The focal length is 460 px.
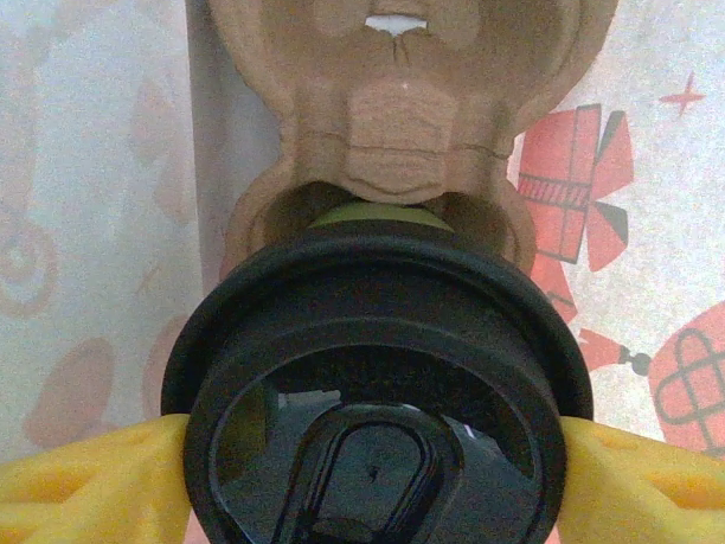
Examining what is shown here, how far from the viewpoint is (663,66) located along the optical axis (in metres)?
0.10

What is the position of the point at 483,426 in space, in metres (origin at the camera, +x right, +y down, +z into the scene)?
(0.021, 0.027, 0.081)

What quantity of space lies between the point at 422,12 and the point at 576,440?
0.14 m

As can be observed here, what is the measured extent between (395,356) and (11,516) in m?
0.06

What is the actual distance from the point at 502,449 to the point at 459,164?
9.2 centimetres

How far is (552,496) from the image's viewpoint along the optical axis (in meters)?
0.08

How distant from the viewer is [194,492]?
0.283 feet

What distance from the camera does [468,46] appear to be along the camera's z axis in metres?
0.15

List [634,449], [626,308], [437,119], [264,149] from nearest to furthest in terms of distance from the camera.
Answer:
1. [634,449]
2. [626,308]
3. [437,119]
4. [264,149]

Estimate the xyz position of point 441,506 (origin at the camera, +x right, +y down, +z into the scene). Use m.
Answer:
(0.015, 0.044, 0.087)

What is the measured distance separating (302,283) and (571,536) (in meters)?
0.07

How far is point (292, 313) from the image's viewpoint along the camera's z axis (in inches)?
3.08

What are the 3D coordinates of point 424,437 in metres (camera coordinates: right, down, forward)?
(0.011, 0.029, 0.081)

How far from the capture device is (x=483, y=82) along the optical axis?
14.0cm

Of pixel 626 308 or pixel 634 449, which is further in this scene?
pixel 626 308

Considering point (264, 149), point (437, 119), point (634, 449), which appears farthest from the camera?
point (264, 149)

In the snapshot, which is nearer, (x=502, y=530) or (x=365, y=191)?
(x=502, y=530)

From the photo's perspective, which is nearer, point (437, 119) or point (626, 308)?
point (626, 308)

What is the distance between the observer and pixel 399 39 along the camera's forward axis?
0.15 metres

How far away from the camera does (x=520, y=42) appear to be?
0.14 m

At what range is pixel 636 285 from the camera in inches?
4.27

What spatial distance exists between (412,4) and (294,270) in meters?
0.12

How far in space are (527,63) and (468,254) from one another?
8.1cm
